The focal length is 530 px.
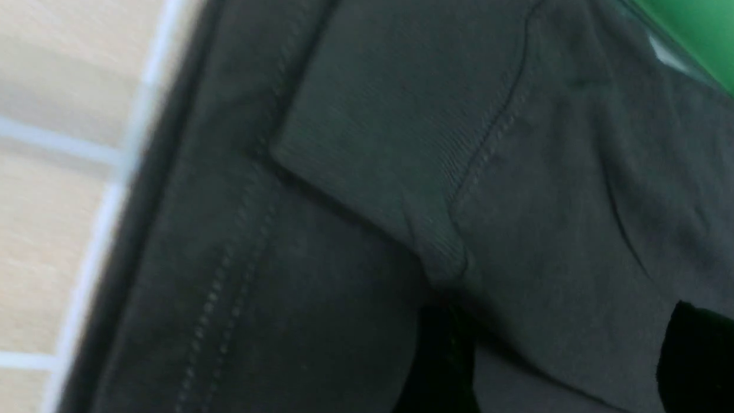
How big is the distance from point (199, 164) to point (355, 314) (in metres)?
0.05

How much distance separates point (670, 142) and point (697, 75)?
0.112ft

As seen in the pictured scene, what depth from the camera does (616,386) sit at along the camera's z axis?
18.5 cm

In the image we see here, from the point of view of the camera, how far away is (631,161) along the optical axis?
178 mm

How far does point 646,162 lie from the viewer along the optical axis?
0.18 meters

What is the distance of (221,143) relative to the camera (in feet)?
0.34

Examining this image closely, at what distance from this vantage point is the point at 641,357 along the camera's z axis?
192 millimetres

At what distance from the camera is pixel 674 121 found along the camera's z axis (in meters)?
0.19

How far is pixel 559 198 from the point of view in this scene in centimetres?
16.1

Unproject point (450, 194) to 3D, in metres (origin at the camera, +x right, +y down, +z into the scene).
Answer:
(0.021, -0.003, 0.137)

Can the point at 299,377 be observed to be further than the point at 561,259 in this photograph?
No

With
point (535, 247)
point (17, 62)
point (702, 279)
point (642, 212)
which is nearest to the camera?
point (17, 62)

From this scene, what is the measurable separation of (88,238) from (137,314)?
16mm

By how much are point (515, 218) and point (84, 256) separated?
0.11 metres

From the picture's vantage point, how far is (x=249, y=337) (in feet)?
0.36

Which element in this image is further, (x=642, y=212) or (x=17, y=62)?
(x=642, y=212)

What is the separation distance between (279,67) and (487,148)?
0.06 m

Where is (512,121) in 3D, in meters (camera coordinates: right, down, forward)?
(0.040, -0.023, 0.146)

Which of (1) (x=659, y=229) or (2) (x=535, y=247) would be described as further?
(1) (x=659, y=229)

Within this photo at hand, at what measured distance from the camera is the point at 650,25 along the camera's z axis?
18.3 cm

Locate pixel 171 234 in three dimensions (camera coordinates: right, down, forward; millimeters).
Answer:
(-36, 5, 100)

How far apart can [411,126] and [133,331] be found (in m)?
0.07

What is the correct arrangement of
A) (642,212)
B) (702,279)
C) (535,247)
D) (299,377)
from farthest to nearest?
(702,279) → (642,212) → (535,247) → (299,377)
